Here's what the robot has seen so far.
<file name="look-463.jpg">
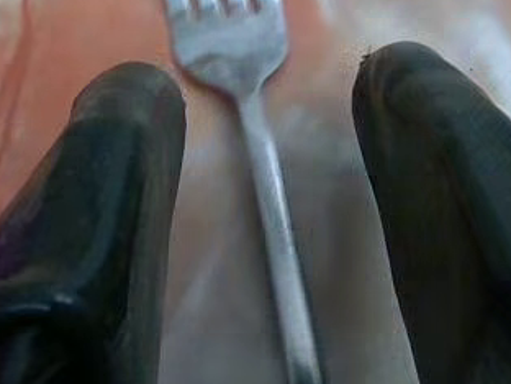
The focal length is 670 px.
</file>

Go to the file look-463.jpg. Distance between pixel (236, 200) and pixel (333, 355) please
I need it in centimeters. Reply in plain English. From pixel (236, 200) to pixel (333, 355) it is 3.1 cm.
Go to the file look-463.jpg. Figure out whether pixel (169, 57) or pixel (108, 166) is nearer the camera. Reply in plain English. Between pixel (108, 166) and pixel (169, 57), the one closer to the camera is pixel (108, 166).
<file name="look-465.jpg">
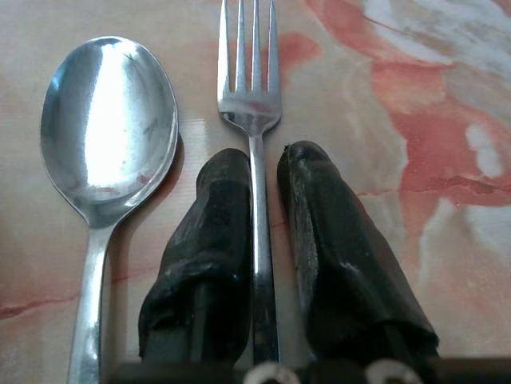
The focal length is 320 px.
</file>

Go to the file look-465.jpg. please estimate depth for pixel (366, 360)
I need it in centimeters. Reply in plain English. Relative to the camera, pixel (366, 360) sits at a depth of 11.2 cm.
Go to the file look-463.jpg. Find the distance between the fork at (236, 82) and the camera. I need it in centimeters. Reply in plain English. The fork at (236, 82) is at a depth of 12.5 cm.
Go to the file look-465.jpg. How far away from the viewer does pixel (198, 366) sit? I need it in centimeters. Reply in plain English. The camera sees pixel (198, 366) at a depth of 9.3 cm.
